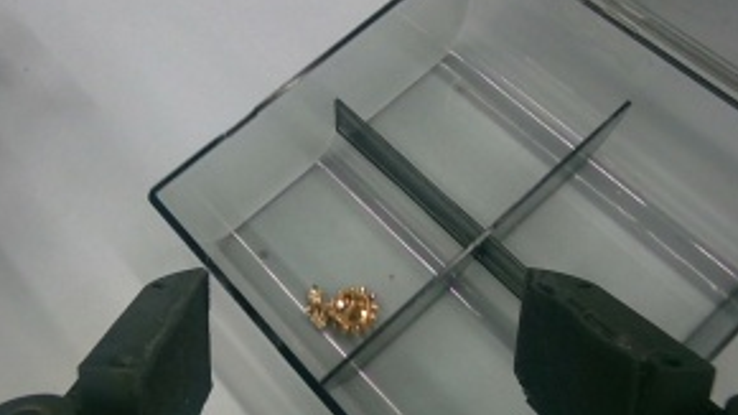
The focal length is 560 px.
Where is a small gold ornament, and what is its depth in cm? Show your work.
Position in the image: (344, 309)
Endpoints: (306, 310), (377, 310)
Span in pixels = 377 - 306 = 71 px
Physical span ≈ 2.1 cm
Distance from the camera = focal length * physical span / span in pixels = 560 * 2.1 / 71 = 16.6 cm
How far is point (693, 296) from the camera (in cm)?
15.9
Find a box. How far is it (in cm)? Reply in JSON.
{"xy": [197, 182], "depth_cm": 14.5}
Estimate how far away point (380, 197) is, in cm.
17.8
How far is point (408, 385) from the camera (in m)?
0.159
